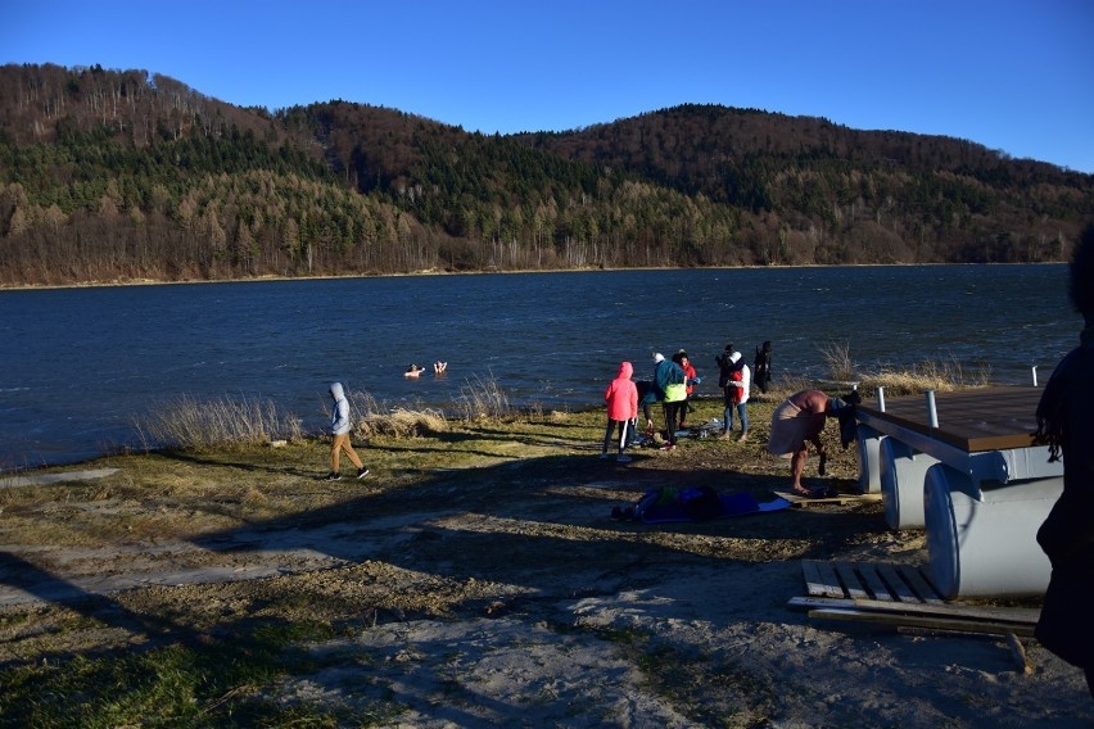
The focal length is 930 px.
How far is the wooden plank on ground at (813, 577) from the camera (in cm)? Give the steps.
Edges: (804, 559), (821, 596)
True size ≈ 28.9 cm
Size in the image = sqrt((821 - 804)^2 + (596 - 559)^2) = 41 px
Distance = focal length * true size / size in the image = 930 * 28.9 / 41 = 655.5 cm
